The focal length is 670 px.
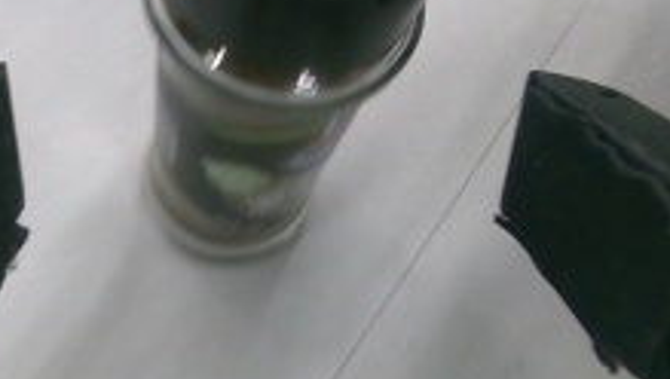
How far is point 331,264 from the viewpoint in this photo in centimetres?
16.5

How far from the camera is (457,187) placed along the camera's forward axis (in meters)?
0.182

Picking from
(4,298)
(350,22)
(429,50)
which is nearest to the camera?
(350,22)

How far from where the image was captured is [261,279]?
15.8cm

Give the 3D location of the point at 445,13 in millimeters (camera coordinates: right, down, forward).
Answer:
(32, -53, 205)

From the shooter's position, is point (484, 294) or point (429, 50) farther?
point (429, 50)

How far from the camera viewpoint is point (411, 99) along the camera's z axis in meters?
0.190

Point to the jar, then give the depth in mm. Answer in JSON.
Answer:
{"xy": [270, 96], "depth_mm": 92}

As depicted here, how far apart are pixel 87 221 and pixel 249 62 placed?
0.277 feet

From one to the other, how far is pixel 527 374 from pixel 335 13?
117 mm

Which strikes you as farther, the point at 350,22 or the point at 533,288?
the point at 533,288

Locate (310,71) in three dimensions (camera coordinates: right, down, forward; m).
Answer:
(-0.004, -0.016, 0.090)

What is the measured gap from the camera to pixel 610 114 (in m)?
0.094

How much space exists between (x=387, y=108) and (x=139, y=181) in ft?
0.232

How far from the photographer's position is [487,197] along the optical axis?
0.183 metres

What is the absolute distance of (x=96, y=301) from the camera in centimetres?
14.6

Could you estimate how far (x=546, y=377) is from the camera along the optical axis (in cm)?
16.7
